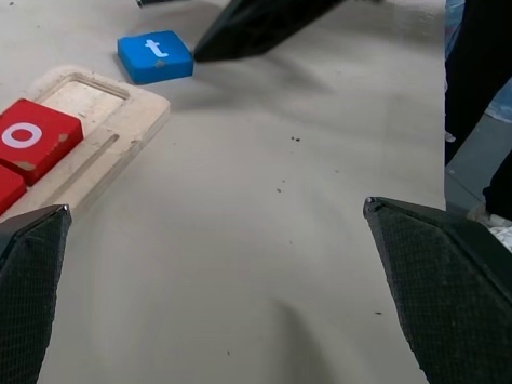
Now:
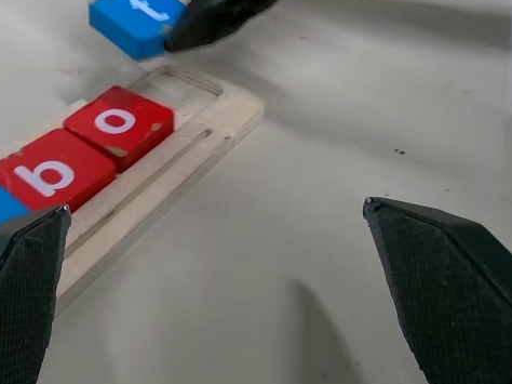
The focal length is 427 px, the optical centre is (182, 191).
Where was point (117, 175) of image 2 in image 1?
[27, 189]
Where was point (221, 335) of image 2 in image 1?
[135, 331]
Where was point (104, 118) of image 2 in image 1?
[10, 133]
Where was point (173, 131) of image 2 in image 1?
[82, 139]
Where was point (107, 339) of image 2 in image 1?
hidden
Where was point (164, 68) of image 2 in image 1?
[72, 76]
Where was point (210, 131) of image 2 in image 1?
[117, 136]
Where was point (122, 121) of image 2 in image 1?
[29, 135]
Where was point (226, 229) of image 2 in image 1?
[136, 230]
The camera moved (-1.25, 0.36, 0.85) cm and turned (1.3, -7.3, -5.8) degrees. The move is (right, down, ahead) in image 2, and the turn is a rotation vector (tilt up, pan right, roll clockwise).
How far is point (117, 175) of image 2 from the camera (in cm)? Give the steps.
Same point in image 1: (27, 189)
Lens distortion: small
With the camera's turn undone = (27, 189) rotated by (-1.3, 7.3, 5.8) degrees = (87, 186)
Parallax in x = 87 - 117 = -30 px
Pixels from centre = 87 - 182 = -95 px
Depth = (focal length · move right - pixels from centre · move ahead) / parallax = (427 · (-1.25) - (-95) · 0.85) / (-30) = (-533.75 - (-80.75)) / (-30) = -453 / (-30) = 15.1 cm
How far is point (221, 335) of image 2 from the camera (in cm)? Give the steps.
Same point in image 1: (135, 331)
Lens distortion: small
With the camera's turn undone = (135, 331) rotated by (-1.3, 7.3, 5.8) degrees = (175, 338)
Parallax in x = 175 - 221 = -46 px
Pixels from centre = 175 - 182 = -7 px
Depth = (focal length · move right - pixels from centre · move ahead) / parallax = (427 · (-1.25) - (-7) · 0.85) / (-46) = (-533.75 - (-5.95)) / (-46) = -527.8 / (-46) = 11.5 cm
